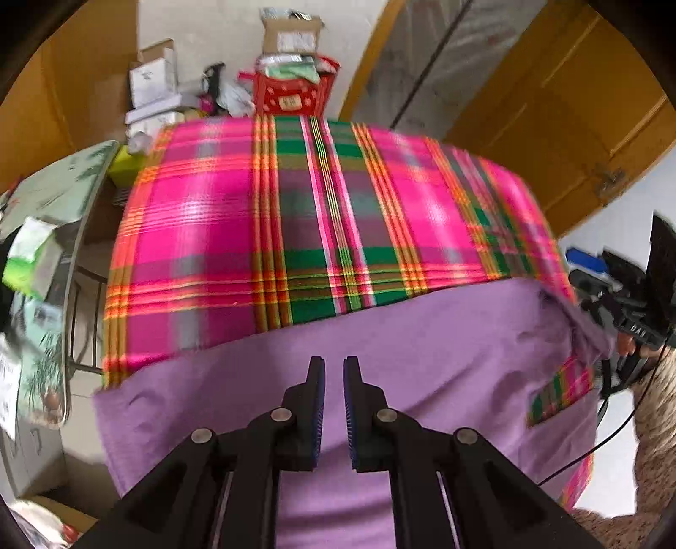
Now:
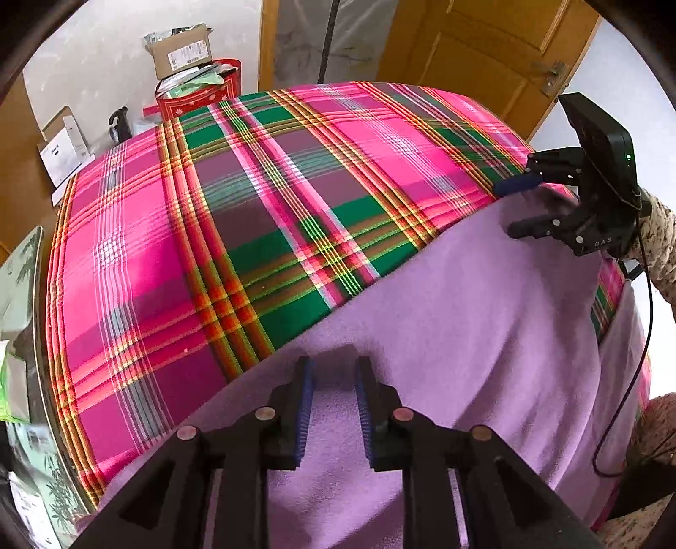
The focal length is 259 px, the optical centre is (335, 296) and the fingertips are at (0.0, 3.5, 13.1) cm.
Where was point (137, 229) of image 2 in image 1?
[221, 204]
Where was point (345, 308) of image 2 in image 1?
[346, 316]
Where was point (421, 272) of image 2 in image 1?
[403, 312]
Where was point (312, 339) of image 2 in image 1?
[318, 326]
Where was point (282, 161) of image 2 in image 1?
[342, 195]
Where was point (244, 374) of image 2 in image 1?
[269, 332]
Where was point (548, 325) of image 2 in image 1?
[488, 385]
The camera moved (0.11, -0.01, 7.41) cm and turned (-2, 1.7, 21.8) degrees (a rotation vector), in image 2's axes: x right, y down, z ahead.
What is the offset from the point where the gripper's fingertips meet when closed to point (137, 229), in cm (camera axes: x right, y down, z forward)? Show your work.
Match in image 1: (221, 204)
Lens distortion: too large to triangulate
Depth: about 14.5 cm
Right of the camera: about -14.6 cm
Down from the camera: about -5.0 cm
From the fingertips = (right, down, depth) - fingertips = (-14.6, -5.0, 14.5) - (0.0, 3.5, 13.1) = (-14.6, -8.5, 1.4) cm
Would closing now pinch that exact spot? no
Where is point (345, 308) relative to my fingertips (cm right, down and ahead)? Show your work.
Match in image 1: (346, 316)
Lens distortion: small
Corrected for the turn = (346, 316) rotated by (2, -1.7, -21.8) degrees = (343, 303)
Parallax in y = 303 - 308 = -5 px, too small to triangulate
Depth: about 13.9 cm
Right of the camera = (x - centre x) * depth / focal length = (345 - 335) * 13.9 / 259 = 0.5 cm
Down from the camera = (y - centre y) * depth / focal length = (308 - 296) * 13.9 / 259 = 0.6 cm
From the fingertips = (right, down, depth) - fingertips = (0.5, 0.6, 13.9) - (0.0, 3.5, 13.1) = (0.5, -2.9, 0.8) cm
Would closing now pinch that exact spot? no
